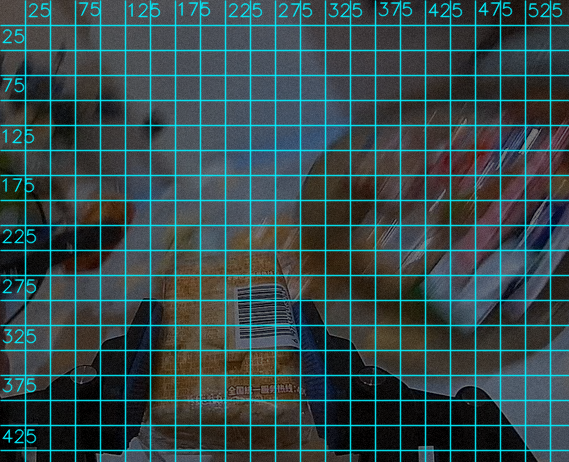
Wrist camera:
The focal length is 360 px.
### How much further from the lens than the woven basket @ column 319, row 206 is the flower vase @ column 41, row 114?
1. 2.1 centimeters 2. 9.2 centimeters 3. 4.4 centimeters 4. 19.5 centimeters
4.

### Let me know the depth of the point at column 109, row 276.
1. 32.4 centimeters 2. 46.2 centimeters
2.

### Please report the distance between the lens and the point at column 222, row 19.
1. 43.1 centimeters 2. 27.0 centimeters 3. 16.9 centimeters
1.

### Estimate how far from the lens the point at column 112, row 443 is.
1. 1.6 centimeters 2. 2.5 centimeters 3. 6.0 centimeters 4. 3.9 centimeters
3.

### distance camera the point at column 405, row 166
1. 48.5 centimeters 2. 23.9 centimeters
2.

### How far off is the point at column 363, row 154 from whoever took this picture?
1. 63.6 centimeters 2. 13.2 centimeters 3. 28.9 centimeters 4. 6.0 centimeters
3.

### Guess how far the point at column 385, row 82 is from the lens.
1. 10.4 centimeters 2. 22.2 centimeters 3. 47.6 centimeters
3.

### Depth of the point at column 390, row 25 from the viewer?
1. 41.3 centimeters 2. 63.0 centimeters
1.

